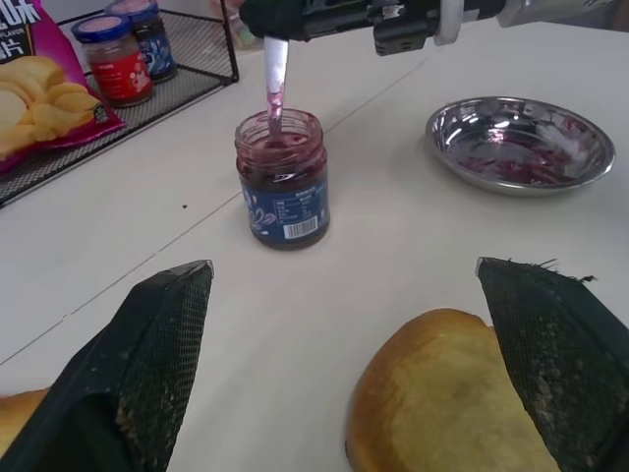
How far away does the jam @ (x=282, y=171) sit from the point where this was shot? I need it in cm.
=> 23.3 cm
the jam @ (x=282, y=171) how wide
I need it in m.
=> 0.054 m
